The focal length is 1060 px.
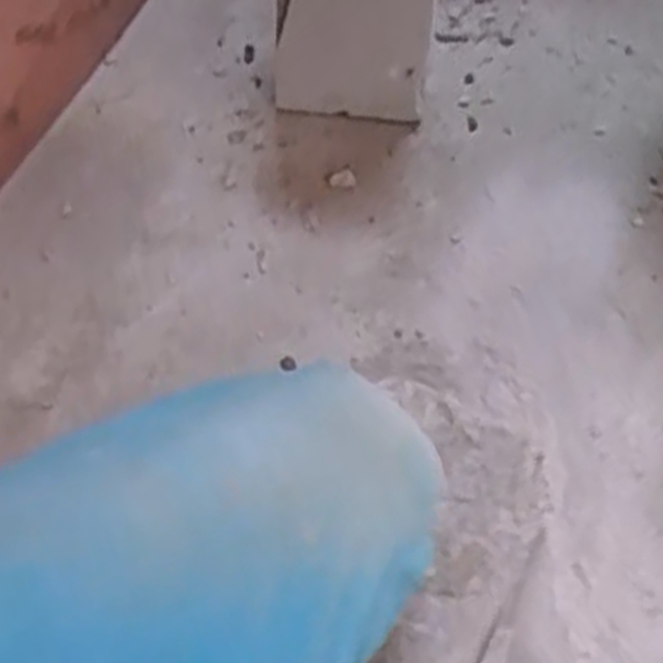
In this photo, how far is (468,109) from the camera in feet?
2.917

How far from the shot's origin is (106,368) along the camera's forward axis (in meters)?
0.759

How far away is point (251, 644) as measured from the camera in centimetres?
43.0

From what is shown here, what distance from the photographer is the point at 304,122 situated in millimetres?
878

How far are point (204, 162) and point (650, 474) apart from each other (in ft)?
1.349

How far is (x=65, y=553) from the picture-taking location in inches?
16.56

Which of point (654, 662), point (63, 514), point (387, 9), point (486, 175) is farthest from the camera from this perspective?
point (486, 175)

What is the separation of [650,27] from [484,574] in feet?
1.848

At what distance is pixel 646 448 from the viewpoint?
2.434 ft

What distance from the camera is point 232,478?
0.453 m

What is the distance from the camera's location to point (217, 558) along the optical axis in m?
0.438

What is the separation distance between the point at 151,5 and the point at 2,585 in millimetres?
675

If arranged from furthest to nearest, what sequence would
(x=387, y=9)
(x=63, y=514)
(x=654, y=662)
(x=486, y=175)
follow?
(x=486, y=175)
(x=387, y=9)
(x=654, y=662)
(x=63, y=514)

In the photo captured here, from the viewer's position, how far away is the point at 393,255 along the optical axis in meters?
0.814

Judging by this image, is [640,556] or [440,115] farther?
[440,115]

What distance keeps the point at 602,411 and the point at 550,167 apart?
0.710 feet

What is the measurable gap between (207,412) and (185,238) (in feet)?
1.153

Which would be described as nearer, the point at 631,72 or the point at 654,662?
the point at 654,662

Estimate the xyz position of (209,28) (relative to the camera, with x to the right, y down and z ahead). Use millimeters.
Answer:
(-110, -272, 933)

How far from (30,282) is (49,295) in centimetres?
1.8

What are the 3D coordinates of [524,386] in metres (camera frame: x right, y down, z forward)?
(0.136, 0.038, 0.765)

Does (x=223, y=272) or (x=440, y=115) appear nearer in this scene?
(x=223, y=272)

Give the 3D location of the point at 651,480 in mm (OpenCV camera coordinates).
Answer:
(213, 98, 733)
